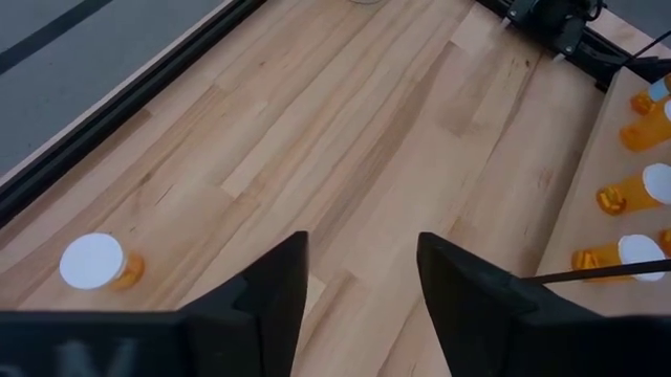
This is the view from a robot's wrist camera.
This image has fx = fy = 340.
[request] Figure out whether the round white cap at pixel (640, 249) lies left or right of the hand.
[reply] Right
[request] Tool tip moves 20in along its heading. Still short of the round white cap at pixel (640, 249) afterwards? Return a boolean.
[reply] False
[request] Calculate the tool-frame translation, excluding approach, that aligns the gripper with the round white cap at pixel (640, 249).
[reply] Right by 11.3in, down by 4.4in
